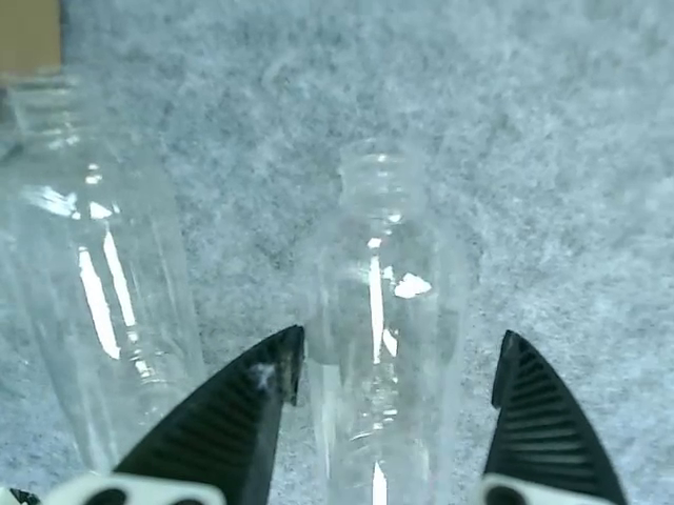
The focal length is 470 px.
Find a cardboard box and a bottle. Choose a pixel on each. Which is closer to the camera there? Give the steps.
Cardboard box: pixel (28, 21), depth ≈ 10.2 cm
Bottle: pixel (390, 294), depth ≈ 13.3 cm
Compare the depths: 10.2 < 13.3
Answer: cardboard box
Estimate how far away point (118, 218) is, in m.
0.14
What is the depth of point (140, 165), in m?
0.13
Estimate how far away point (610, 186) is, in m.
0.12
